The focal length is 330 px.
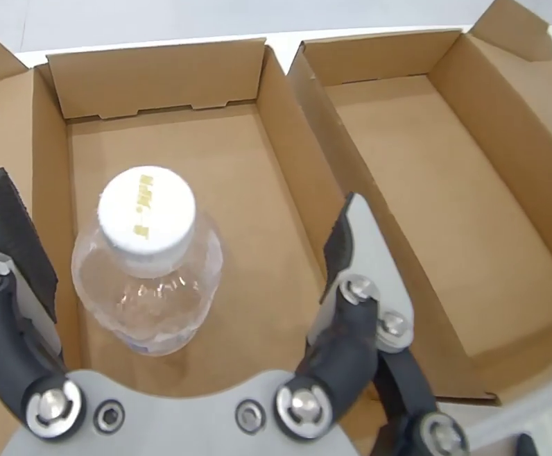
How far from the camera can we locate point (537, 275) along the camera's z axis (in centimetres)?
37.6

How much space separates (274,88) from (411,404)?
0.287 meters

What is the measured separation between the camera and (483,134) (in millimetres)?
417

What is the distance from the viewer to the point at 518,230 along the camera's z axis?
39.1 cm

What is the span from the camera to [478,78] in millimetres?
405

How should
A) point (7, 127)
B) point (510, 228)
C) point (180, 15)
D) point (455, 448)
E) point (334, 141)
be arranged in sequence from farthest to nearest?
point (180, 15)
point (510, 228)
point (334, 141)
point (7, 127)
point (455, 448)

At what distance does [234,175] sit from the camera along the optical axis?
1.037 ft

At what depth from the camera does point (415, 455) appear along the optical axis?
0.077m

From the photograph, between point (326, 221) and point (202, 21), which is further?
point (202, 21)

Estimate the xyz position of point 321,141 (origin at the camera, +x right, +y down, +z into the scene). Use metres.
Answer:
(0.043, -0.082, 0.326)

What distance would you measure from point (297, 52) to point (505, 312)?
302 mm

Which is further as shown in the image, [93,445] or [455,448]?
[455,448]

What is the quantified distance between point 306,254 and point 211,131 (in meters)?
0.149

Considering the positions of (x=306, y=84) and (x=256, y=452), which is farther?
(x=306, y=84)

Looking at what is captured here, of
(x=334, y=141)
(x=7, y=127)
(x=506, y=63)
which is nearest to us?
(x=7, y=127)

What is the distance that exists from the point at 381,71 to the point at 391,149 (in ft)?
0.342

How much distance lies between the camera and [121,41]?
137.3cm

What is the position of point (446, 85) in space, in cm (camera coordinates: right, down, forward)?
(20.7, -17.3, 43.6)

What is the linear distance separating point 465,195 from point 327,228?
0.618 feet

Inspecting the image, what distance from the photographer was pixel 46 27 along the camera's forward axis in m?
1.279

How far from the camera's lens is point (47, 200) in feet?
0.692

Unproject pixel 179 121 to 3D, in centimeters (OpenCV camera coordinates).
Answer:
(-9.6, -10.7, 31.9)

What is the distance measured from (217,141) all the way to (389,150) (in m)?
0.187
